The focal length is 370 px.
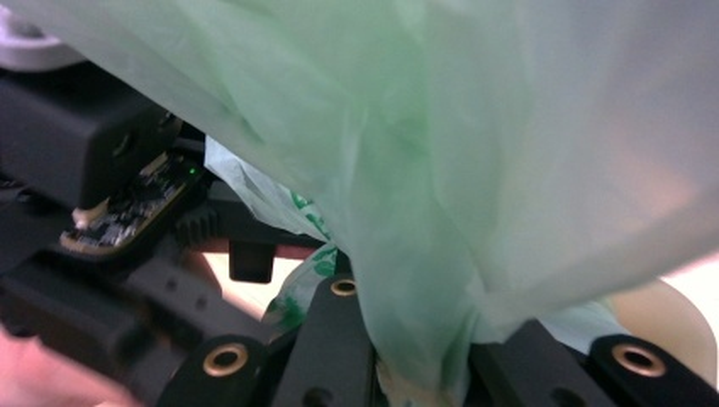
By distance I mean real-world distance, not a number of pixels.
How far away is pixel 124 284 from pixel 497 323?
0.310ft

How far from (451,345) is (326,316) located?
0.079 feet

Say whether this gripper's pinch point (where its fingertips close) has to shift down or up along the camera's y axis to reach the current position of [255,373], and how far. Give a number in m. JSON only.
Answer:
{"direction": "down", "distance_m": 0.020}

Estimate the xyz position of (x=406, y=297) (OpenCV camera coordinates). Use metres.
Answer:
(0.009, 0.018, 0.070)

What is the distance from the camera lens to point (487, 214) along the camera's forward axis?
0.248ft

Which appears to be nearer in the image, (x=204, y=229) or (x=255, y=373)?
(x=255, y=373)

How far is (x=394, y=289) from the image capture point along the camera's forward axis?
71 millimetres

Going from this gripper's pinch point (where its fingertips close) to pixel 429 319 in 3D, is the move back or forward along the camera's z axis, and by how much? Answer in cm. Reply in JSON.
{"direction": "back", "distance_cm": 4.3}

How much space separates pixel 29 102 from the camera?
8.6cm

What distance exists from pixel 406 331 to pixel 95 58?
0.09m

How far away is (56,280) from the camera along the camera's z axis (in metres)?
0.10

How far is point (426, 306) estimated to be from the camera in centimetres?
6.9

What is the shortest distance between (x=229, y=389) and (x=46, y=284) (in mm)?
72

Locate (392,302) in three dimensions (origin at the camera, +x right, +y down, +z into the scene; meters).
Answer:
(0.006, 0.019, 0.070)

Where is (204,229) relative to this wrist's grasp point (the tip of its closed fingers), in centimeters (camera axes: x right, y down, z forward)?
(-5.7, 0.2, 0.3)

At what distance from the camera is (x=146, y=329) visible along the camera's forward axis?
0.326 ft

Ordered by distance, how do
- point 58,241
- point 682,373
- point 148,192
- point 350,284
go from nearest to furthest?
point 682,373
point 350,284
point 58,241
point 148,192

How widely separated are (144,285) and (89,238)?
21mm

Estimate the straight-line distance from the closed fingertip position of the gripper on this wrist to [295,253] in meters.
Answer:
0.05

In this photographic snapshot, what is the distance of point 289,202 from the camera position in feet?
0.41

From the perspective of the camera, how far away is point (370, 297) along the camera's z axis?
7.1cm

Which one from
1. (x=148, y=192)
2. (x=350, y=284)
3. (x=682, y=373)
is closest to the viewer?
(x=682, y=373)

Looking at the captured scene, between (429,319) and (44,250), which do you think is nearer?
(429,319)

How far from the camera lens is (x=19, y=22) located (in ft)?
0.24

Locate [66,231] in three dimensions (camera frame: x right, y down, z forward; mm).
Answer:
(-81, 8, 101)

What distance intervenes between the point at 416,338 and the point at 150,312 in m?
0.07
